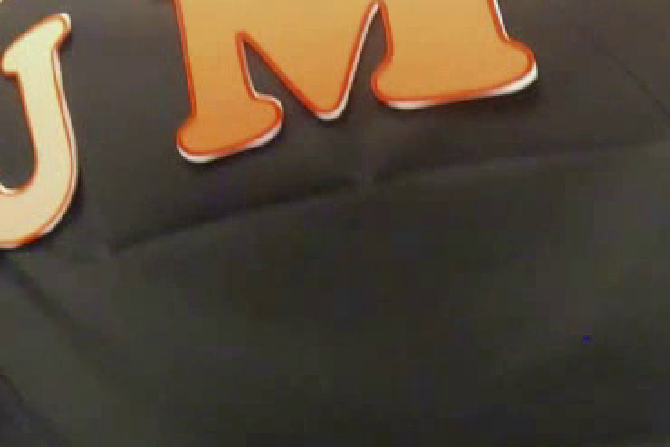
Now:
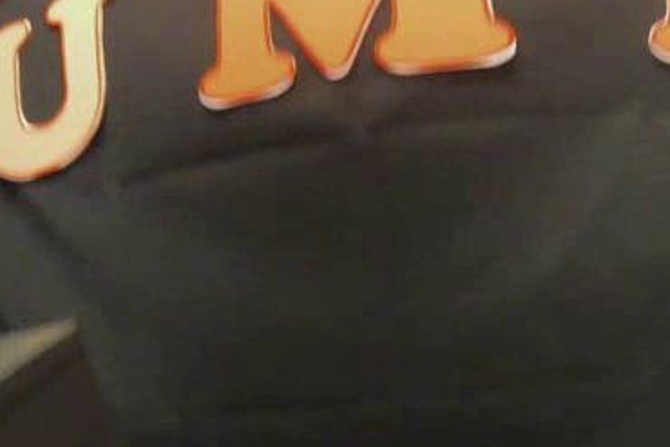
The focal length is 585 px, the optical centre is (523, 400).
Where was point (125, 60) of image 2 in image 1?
[92, 112]
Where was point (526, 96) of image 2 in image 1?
[552, 127]
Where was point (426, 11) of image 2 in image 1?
[426, 33]
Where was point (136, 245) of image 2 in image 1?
[138, 311]
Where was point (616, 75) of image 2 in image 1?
[654, 95]
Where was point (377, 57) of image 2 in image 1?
[375, 90]
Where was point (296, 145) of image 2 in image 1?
[296, 199]
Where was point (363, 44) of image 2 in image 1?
[356, 76]
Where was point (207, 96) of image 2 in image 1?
[187, 148]
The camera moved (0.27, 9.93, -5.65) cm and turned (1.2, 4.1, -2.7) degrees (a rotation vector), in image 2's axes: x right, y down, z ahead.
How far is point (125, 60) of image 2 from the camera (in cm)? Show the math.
Match in image 1: (92, 112)
Lens distortion: too large to triangulate
Depth by eye ≈ 46.9 cm
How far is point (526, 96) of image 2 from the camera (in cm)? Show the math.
Match in image 1: (552, 127)
Lens distortion: too large to triangulate
Depth by eye ≈ 57.0 cm
